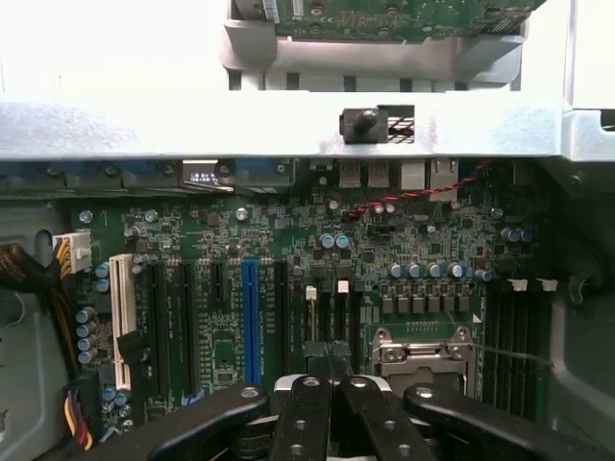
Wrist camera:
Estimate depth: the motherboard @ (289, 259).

The camera is 25.3 cm from the motherboard @ (289, 259).

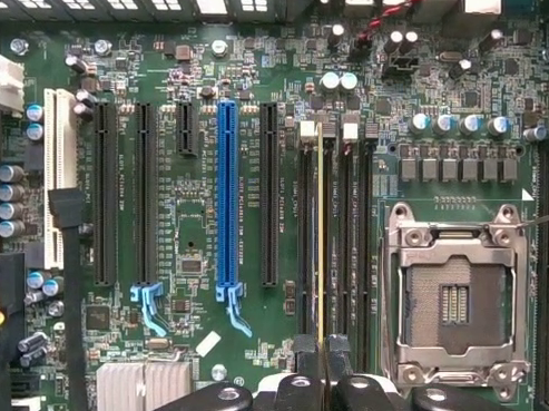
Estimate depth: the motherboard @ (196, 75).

The camera is 22.7 cm from the motherboard @ (196, 75).

